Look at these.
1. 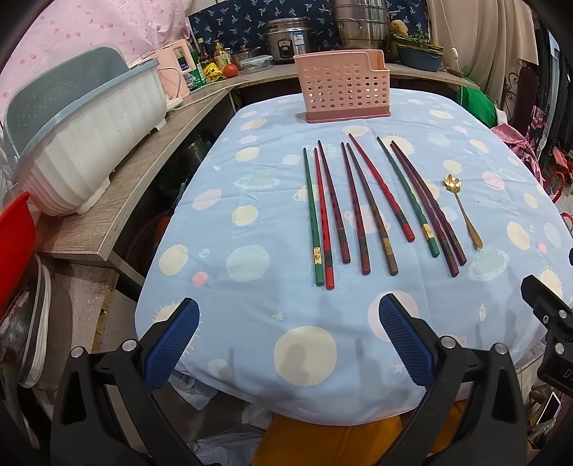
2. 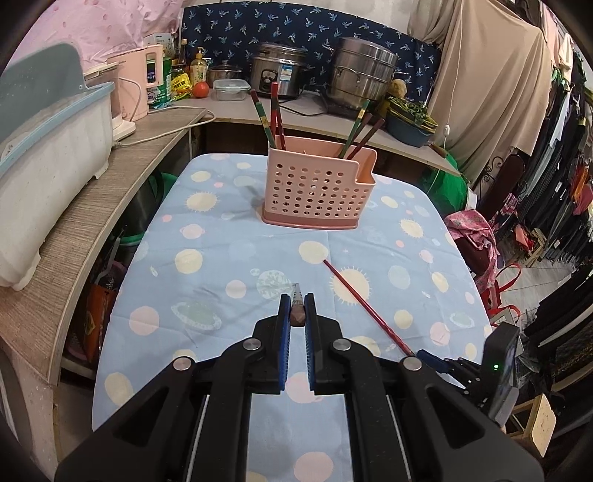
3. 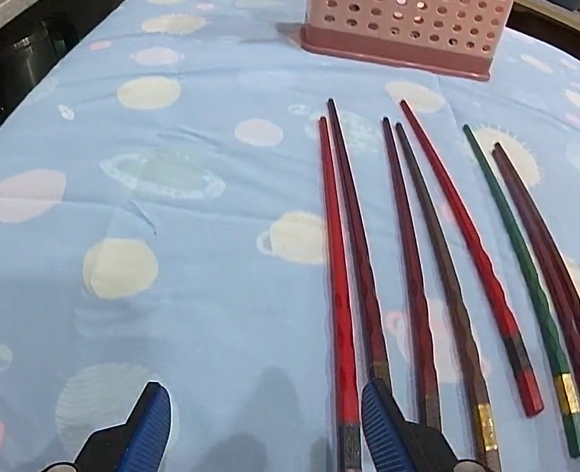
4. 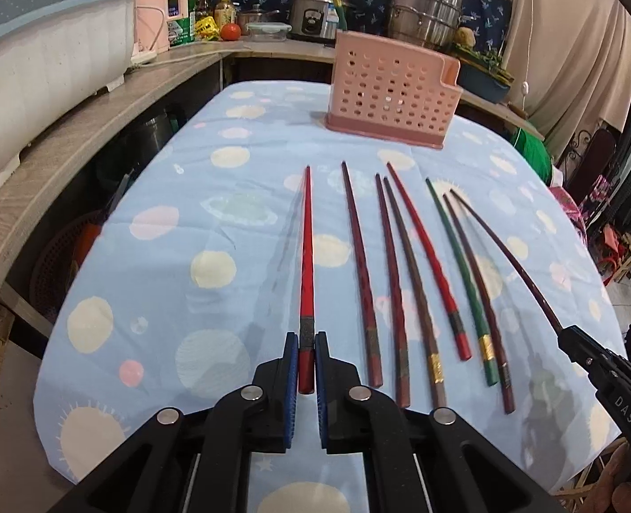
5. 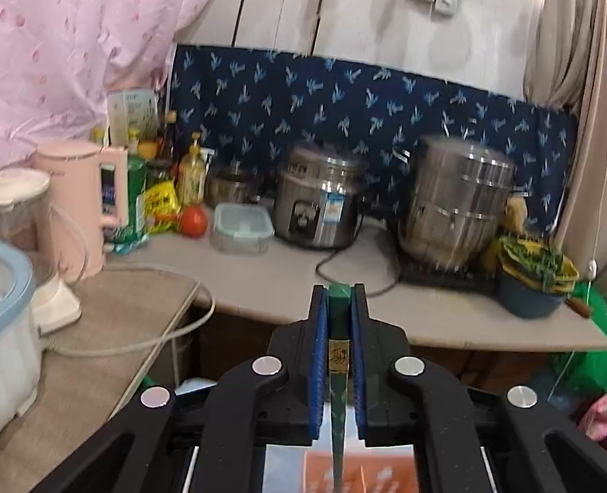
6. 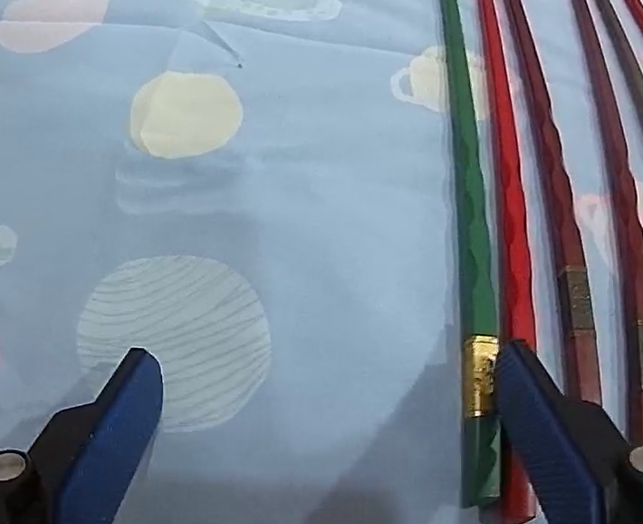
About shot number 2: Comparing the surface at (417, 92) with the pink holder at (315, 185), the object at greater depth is the surface at (417, 92).
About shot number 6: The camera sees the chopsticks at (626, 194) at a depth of 6 inches.
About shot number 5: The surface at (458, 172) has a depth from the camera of 31 inches.
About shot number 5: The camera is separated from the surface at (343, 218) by 38 inches.
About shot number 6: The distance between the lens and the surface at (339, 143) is 6 inches.
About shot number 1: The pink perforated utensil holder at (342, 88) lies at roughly 14 inches from the camera.
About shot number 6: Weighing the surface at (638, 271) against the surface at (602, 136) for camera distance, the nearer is the surface at (638, 271).
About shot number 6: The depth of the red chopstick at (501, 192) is 6 inches.
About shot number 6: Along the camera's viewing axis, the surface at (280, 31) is 7 inches out.
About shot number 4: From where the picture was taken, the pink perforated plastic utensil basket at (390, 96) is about 12 inches away.
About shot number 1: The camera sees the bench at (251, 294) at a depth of 8 inches.
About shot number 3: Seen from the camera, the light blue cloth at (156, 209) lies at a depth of 9 inches.
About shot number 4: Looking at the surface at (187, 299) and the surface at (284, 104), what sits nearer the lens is the surface at (187, 299).
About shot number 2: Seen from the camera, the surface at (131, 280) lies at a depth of 11 inches.
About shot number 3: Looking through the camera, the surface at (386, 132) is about 11 inches away.
